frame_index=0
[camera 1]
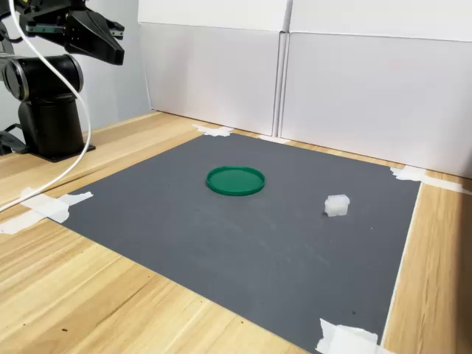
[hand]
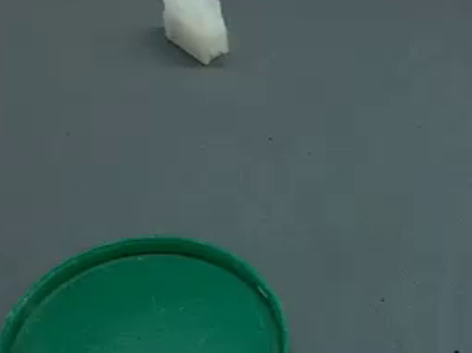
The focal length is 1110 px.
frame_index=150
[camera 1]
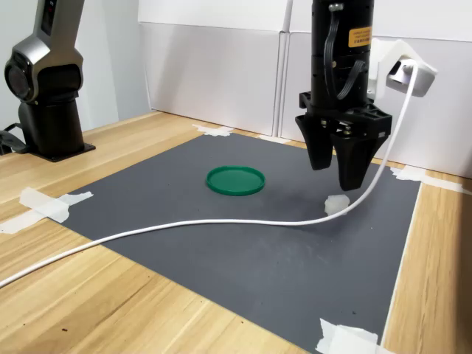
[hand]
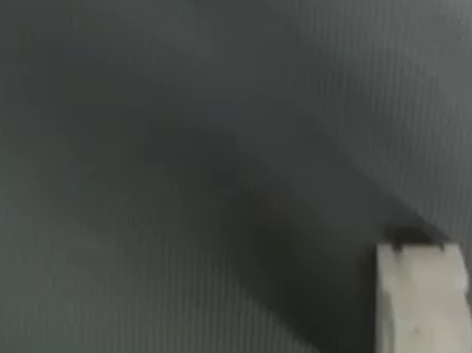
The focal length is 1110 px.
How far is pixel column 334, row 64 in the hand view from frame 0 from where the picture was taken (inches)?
16.5 inches
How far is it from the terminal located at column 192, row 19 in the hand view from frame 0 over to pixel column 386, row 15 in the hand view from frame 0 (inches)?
3.0 inches
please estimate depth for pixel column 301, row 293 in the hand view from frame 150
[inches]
6.0 inches
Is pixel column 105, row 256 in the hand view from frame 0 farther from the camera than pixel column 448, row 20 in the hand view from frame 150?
Yes
